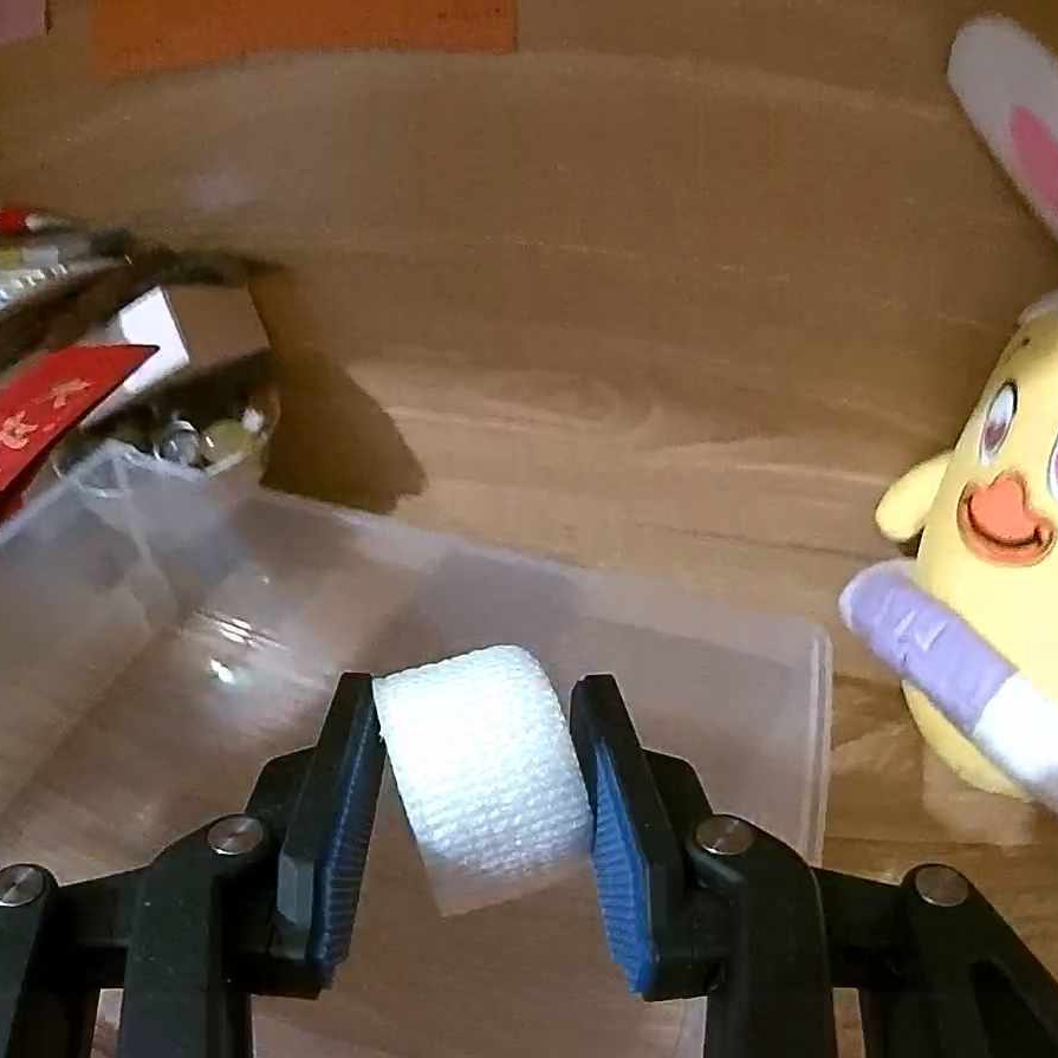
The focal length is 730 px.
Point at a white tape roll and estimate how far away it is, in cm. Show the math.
Position in the image: (493, 793)
Edge pixels: (401, 801), (573, 752)
Size in pixels = √((573 − 401)² + (801 − 752)²) = 179 px
Actual size ≈ 2.4 cm
Depth = focal length × actual size / size in pixels = 730 × 2.4 / 179 = 9.8 cm
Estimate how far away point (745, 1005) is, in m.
0.05
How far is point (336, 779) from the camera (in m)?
0.09
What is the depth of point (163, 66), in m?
0.27
